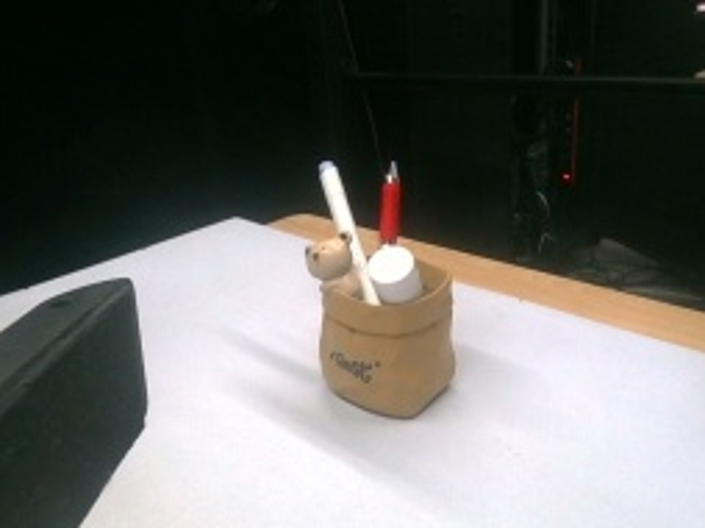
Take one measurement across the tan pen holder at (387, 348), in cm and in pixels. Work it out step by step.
Real span ≈ 7.7 cm
Edges: (320, 342), (447, 337)
Span in pixels = √((447 - 320)² + (342 - 337)²) = 127 px
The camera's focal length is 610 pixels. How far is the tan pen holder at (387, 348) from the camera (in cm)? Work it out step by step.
Distance = focal length × real span / span in pixels = 610 × 7.7 / 127 = 37.0 cm
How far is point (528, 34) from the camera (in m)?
2.031
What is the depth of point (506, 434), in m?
0.337
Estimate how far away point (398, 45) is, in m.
1.491
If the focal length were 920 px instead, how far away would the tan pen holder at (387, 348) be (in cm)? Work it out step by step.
Distance = focal length × real span / span in pixels = 920 × 7.7 / 127 = 55.8 cm
